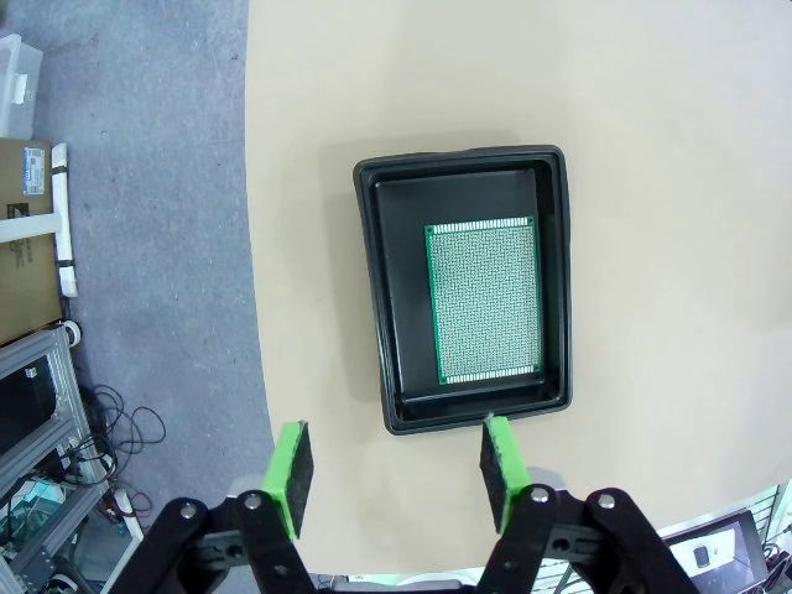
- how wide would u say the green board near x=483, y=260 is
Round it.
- roughly 8 centimeters
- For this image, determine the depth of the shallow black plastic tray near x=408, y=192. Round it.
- roughly 30 centimeters
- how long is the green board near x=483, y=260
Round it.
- roughly 12 centimeters
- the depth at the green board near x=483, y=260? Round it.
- roughly 31 centimeters
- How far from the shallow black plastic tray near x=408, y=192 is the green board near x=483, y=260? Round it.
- roughly 7 centimeters
